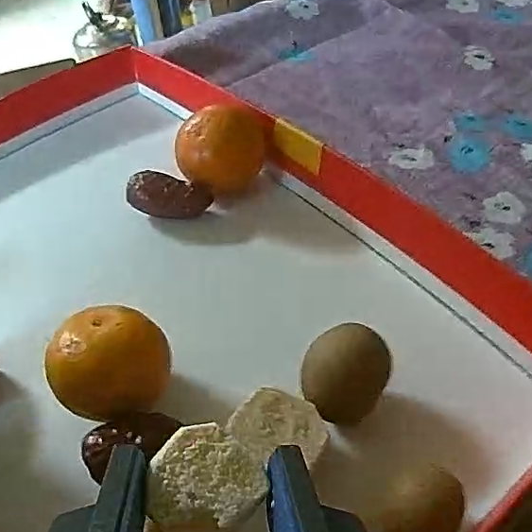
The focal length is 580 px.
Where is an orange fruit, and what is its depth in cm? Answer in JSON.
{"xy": [108, 355], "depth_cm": 14.6}
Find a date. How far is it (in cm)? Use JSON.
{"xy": [155, 194], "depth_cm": 21.0}
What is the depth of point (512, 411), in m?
0.148
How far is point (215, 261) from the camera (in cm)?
20.1
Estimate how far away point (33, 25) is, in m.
2.259
